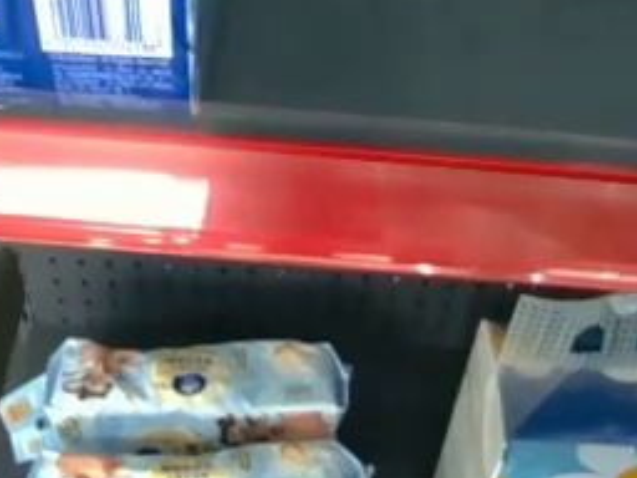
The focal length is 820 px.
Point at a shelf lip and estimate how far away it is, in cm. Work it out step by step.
Pixel: (367, 207)
Edges: (313, 265), (323, 146)
Size in the image = sqrt((323 - 313)**2 + (265 - 146)**2) = 119 px
Actual size ~ 3.8 cm
Depth = focal length * actual size / size in the image = 820 * 3.8 / 119 = 26.2 cm
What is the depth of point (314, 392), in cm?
59.2
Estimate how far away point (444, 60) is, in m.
0.288
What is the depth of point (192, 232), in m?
0.262
